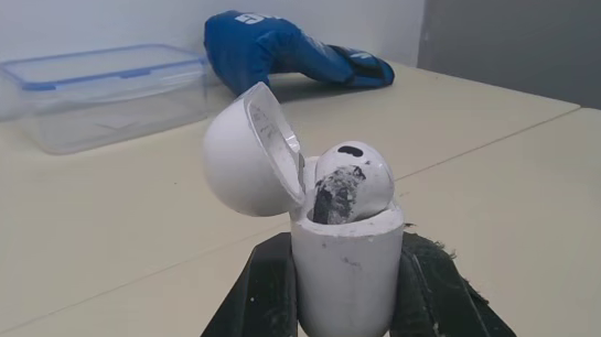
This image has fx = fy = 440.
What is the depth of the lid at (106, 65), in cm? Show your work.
True size: about 20.2 cm
Opposite edges: (9, 77), (197, 55)
Apparent size = sqrt((197 - 9)^2 + (77 - 55)^2) = 189 px
Distance from the camera = focal length * true size / apparent size = 440 * 20.2 / 189 = 47.0 cm
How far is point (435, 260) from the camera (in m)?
0.076
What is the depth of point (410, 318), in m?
0.070
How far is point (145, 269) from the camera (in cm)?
27.6
